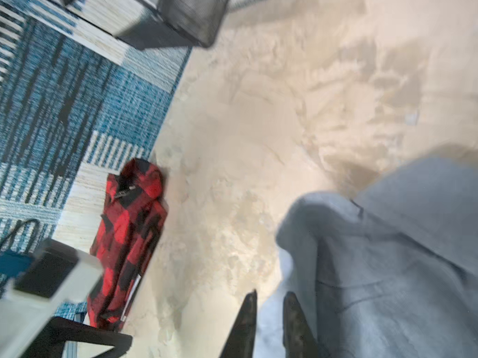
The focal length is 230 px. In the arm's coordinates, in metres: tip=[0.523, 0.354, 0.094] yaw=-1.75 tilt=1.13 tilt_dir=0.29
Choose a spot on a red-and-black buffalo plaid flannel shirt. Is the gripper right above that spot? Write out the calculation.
Red-and-black buffalo plaid flannel shirt: pixel (133, 212)
Spot straight below the gripper: (342, 305)
Error right in the picture: about -0.313 m
Error up in the picture: about 0.117 m
Picture right, in the arm's axes = (cos(yaw), sin(yaw)) = (cos(-1.75), sin(-1.75)) = (-0.178, -0.984)
Picture up, in the arm's axes = (-sin(yaw), cos(yaw)) = (0.984, -0.178)
Move = error right * picture right + error up * picture up = -0.313 * (-0.178, -0.984) + 0.117 * (0.984, -0.178) = (0.171, 0.287) m
New position = tip + move = (0.523, 0.354) + (0.171, 0.287) = (0.694, 0.641) m
Distance to move = sqrt(0.171^2 + 0.287^2) = 0.334 m
Lined up (within 0.02 m)? 0.334 >= 0.02, so no
